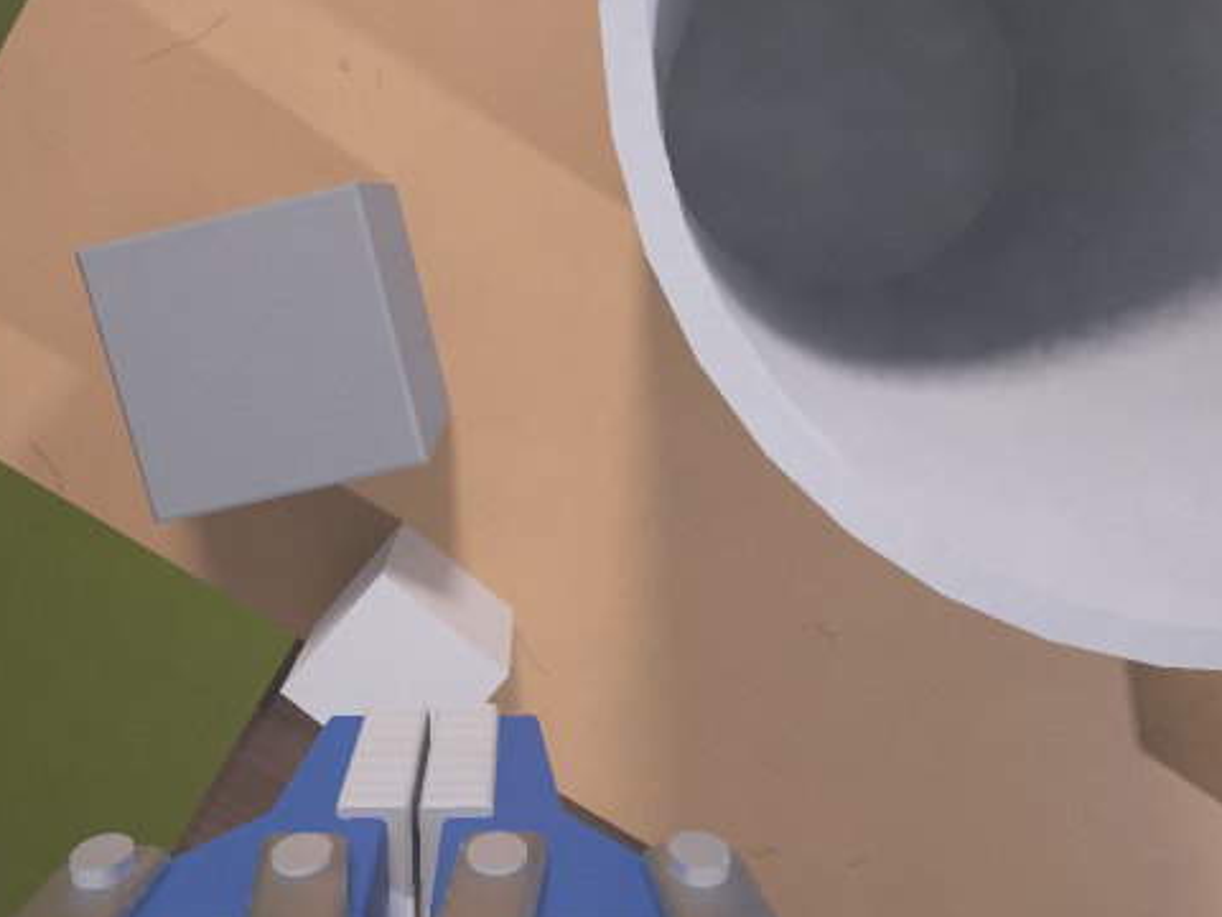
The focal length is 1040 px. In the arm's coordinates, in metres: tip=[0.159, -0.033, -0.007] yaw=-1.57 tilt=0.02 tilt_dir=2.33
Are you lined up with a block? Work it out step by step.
Block: pixel (403, 638)
Going straight down, the gripper lands at: (480, 513)
Offset right in the picture ≈ -0.011 m
Offset up in the picture ≈ -0.013 m
Picture right, in the arm's axes = (cos(yaw), sin(yaw)) = (cos(-1.57), sin(-1.57)) = (0.001, -1.000)
Picture up, in the arm's axes = (-sin(yaw), cos(yaw)) = (1.000, 0.001)
Move = offset right × picture right + offset up × picture up = -0.011 × (0.001, -1.000) + (-0.013) × (1.000, 0.001) = (-0.013, 0.011) m
Goal = tip + move = (0.159, -0.033) + (-0.013, 0.011) = (0.146, -0.022) m
Distance to move = √((-0.013)² + 0.011²) = 0.017 m
Lined up (within 0.02 m)? 0.017 < 0.02, so yes
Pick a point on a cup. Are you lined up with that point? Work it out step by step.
Cup: pixel (1055, 126)
Going straight down, the gripper lands at: (480, 513)
Offset right in the picture ≈ 0.091 m
Offset up in the picture ≈ 0.066 m
Picture right, in the arm's axes = (cos(yaw), sin(yaw)) = (cos(-1.57), sin(-1.57)) = (0.001, -1.000)
Picture up, in the arm's axes = (-sin(yaw), cos(yaw)) = (1.000, 0.001)
Move = offset right × picture right + offset up × picture up = 0.091 × (0.001, -1.000) + 0.066 × (1.000, 0.001) = (0.066, -0.091) m
Goal = tip + move = (0.159, -0.033) + (0.066, -0.091) = (0.225, -0.124) m
Distance to move = √(0.066² + (-0.091)²) = 0.112 m
Lined up (within 0.02 m)? 0.112 ≥ 0.02, so no
